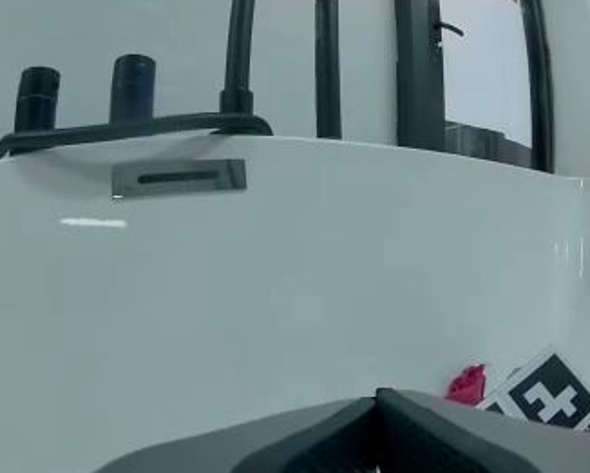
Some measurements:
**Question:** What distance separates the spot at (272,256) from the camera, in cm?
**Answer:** 24.8 centimeters.

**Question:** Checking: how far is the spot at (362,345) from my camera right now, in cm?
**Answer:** 26.8 centimeters.

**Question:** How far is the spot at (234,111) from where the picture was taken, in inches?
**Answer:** 10.2 inches.

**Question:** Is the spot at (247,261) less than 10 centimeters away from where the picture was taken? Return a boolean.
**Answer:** False

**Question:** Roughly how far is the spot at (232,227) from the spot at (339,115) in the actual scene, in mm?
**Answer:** 169 millimeters.

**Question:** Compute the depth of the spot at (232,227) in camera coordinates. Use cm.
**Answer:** 24.1 centimeters.

